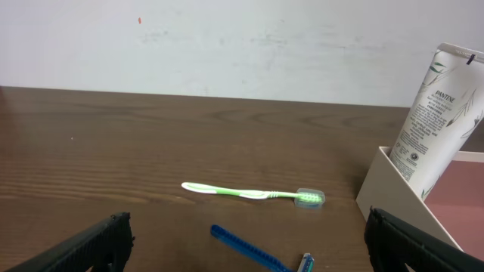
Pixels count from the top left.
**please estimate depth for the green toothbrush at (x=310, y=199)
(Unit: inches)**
~12.4 inches

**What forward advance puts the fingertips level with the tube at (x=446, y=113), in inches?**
~5.1 inches

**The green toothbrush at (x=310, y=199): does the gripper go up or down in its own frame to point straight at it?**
down

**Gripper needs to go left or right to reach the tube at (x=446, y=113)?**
right

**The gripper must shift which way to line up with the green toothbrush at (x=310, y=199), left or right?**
right

